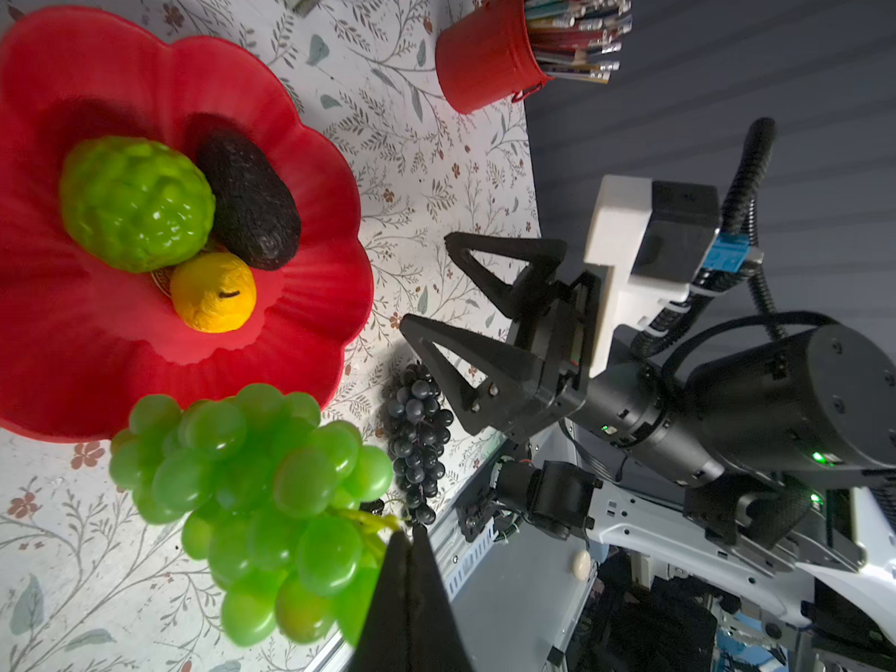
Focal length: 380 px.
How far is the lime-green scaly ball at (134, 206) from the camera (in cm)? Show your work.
True size ≈ 6.7 cm
Edge pixels: (122, 269), (148, 141)
Size in the image = √((148 - 122)² + (269 - 141)²) = 131 px
Distance from the camera = focal length · true size / size in the image = 380 · 6.7 / 131 = 19.4 cm
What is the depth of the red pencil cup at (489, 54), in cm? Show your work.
True size ≈ 11.0 cm
Edge pixels: (437, 74), (529, 40)
Size in the image = √((529 - 437)² + (74 - 40)²) = 98 px
Distance from the camera = focal length · true size / size in the image = 380 · 11.0 / 98 = 42.7 cm
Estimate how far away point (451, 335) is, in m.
0.207
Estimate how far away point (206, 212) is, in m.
0.221
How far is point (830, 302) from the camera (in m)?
0.499
